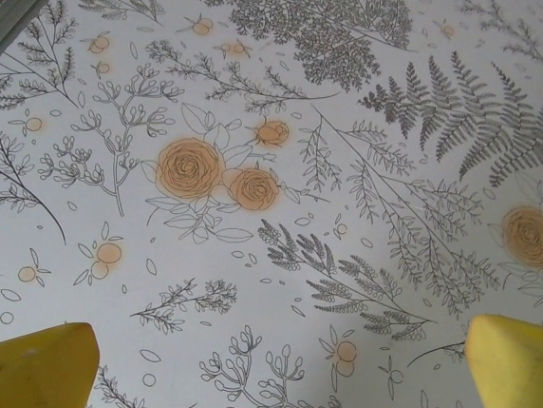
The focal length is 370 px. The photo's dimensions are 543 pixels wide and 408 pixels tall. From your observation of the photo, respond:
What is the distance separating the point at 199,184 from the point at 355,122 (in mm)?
109

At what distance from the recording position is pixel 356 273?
0.212 meters

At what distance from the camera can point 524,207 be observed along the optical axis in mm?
234

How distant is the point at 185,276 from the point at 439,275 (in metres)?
0.146

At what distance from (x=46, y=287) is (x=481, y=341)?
0.201 meters

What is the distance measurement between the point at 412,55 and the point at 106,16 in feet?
0.708

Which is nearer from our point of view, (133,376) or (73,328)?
(73,328)

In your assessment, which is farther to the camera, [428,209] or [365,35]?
[365,35]

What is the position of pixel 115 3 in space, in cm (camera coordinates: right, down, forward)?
(-10.9, -13.9, 25.5)

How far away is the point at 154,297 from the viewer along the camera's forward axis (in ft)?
0.649

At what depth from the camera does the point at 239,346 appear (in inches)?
7.64

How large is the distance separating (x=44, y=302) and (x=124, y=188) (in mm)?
73

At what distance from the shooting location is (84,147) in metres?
0.220

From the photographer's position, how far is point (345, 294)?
0.680 ft

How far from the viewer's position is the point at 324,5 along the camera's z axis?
271mm

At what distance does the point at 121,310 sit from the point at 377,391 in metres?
0.141

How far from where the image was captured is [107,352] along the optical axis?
7.39 inches

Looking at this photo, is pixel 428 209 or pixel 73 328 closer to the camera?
pixel 73 328

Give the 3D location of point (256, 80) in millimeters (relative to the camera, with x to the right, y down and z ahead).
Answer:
(-10, -82, 246)

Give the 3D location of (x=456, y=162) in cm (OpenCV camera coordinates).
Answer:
(12.1, -2.7, 24.0)

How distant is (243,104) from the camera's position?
0.239 meters

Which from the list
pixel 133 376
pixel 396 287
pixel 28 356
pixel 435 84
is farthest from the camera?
pixel 435 84

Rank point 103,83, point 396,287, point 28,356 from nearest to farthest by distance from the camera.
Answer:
point 28,356
point 396,287
point 103,83
